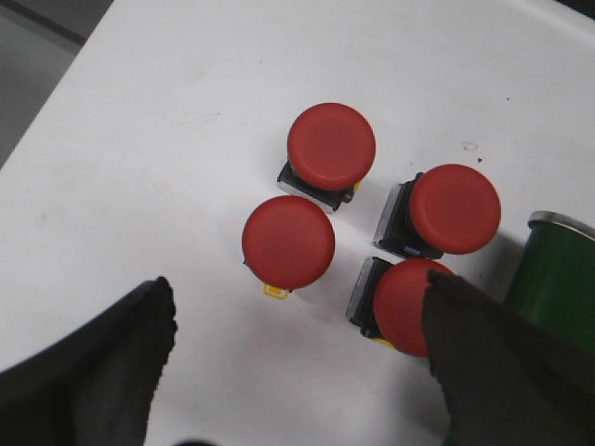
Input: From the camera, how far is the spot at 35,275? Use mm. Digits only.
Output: 248
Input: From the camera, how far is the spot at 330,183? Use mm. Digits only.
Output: 192
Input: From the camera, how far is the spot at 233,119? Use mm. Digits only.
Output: 270
